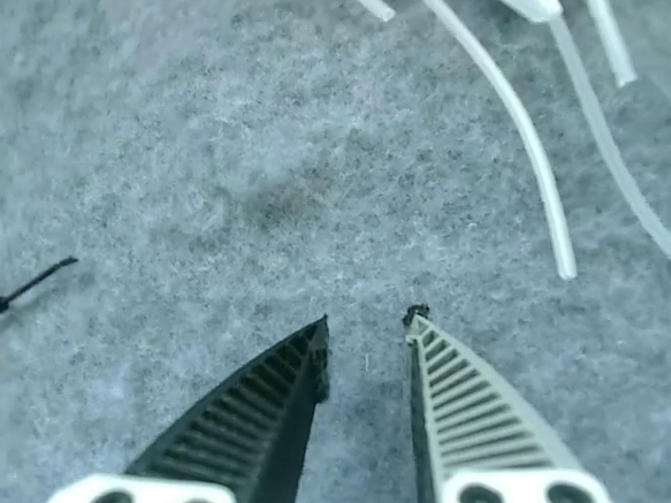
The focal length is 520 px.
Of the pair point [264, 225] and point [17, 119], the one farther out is point [17, 119].
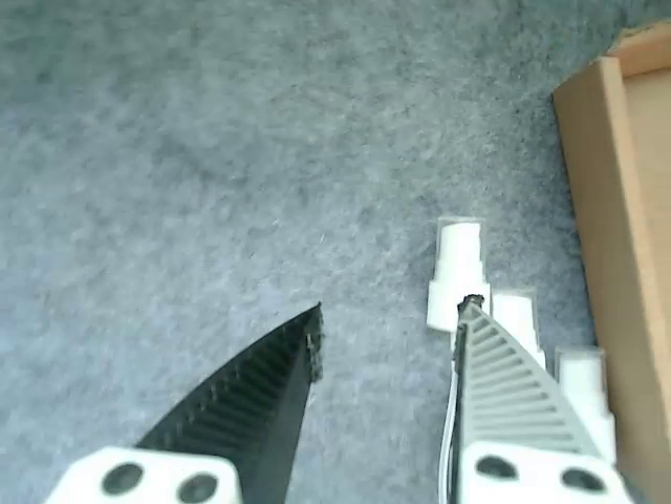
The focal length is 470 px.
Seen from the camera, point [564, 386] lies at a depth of 18.1 cm.
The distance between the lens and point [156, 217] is 19.1 cm.
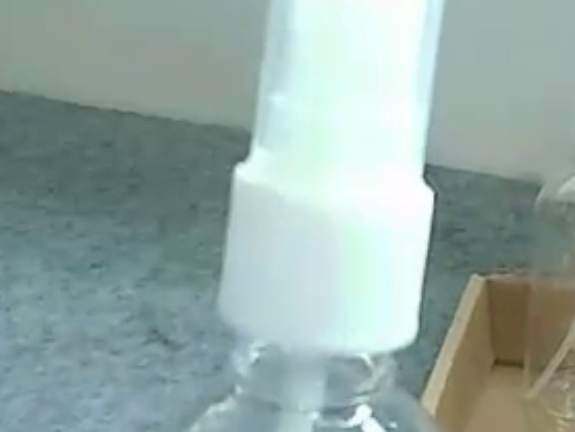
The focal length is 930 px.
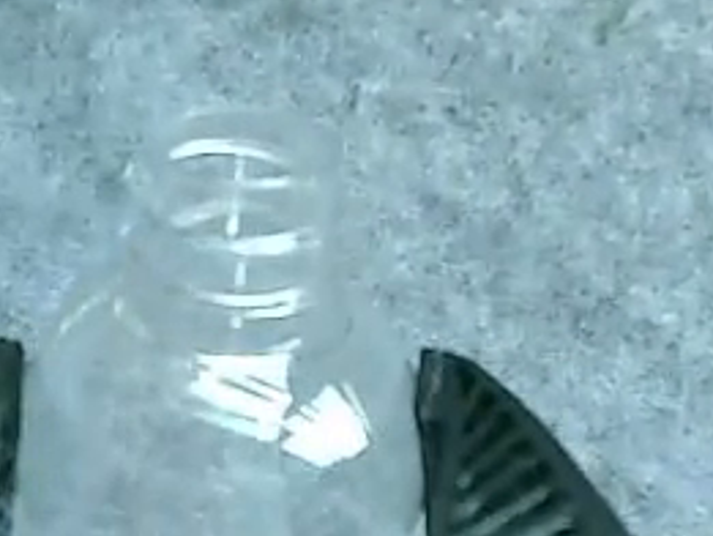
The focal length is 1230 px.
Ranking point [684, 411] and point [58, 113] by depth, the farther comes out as point [684, 411].
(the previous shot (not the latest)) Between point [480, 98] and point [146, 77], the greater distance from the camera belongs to point [146, 77].
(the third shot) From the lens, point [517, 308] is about 35.0 cm away.
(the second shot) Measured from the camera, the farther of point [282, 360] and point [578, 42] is point [578, 42].
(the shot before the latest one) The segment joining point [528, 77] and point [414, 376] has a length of 18.5 cm.
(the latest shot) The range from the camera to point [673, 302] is 22.4 cm.
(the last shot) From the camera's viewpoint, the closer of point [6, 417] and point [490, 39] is point [6, 417].
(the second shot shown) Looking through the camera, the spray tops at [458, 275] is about 17.2 cm away.
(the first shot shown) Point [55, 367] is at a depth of 16.4 cm.
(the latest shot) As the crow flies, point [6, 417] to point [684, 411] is 14.3 cm.
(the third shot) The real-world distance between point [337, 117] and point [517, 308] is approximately 26.8 cm.
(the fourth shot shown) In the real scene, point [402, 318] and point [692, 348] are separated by 5.3 cm, point to point.
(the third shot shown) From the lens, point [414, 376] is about 36.3 cm away.
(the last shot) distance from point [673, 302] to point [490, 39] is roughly 5.6 cm
